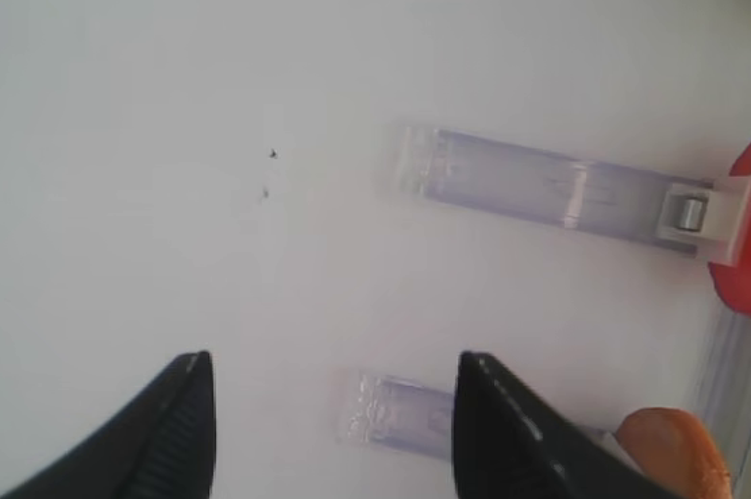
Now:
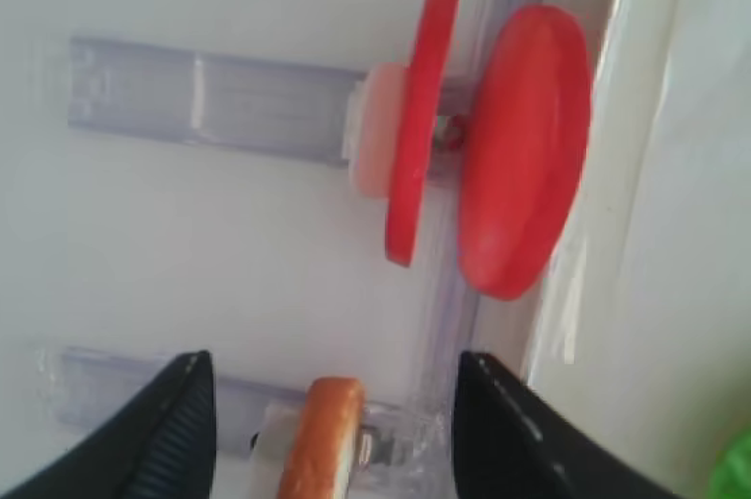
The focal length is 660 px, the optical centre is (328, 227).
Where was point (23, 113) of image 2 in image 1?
[386, 184]
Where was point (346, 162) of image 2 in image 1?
[649, 241]
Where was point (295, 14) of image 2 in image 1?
[622, 128]
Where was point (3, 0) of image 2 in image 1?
[387, 99]
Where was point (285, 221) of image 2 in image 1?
[592, 284]
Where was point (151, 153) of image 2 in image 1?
[488, 222]
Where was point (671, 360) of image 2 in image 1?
out of view
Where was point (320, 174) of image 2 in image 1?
[626, 249]
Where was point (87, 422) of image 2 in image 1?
[392, 443]
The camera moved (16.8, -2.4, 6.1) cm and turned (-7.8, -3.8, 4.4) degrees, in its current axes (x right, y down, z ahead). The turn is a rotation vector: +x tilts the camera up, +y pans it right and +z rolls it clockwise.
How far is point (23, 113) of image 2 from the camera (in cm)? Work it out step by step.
Same point in image 1: (386, 184)
Lens distortion: small
With the camera's turn undone = (386, 184) rotated by (7.8, 3.8, -4.4) degrees = (425, 86)
Parallax in x = 425 − 23 = 402 px
Pixels from centre = 425 − 328 = 97 px
Depth = (focal length × move right − pixels from centre × move ahead) ÷ parallax = (660 × 16.8 − 97 × 6.1) ÷ 402 = (11088 − 591.7) ÷ 402 = 10496.3 ÷ 402 = 26.1 cm
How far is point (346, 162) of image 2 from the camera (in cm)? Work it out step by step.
Same point in image 1: (649, 241)
Lens distortion: small
With the camera's turn undone = (649, 241) rotated by (7.8, 3.8, -4.4) degrees = (705, 122)
Parallax in x = 705 − 346 = 359 px
Pixels from centre = 705 − 328 = 377 px
Depth = (focal length × move right − pixels from centre × move ahead) ÷ parallax = (660 × 16.8 − 377 × 6.1) ÷ 359 = (11088 − 2299.7) ÷ 359 = 8788.3 ÷ 359 = 24.5 cm
